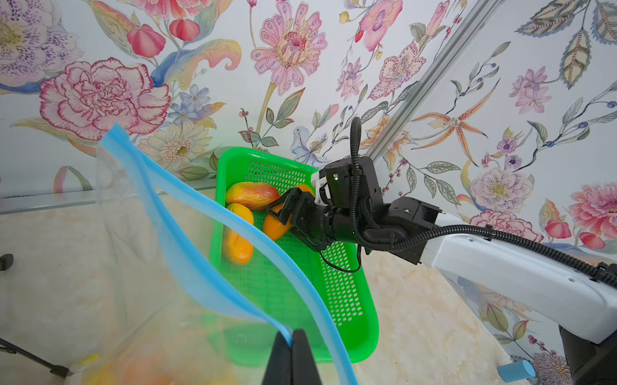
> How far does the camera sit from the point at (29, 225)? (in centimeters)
34.0 cm.
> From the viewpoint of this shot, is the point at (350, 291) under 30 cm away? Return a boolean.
False
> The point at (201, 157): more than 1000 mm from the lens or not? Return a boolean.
False
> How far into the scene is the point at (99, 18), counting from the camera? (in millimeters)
291 mm.
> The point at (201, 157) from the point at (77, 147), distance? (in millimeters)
199 mm.
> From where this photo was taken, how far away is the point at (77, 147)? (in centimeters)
37.2 cm.
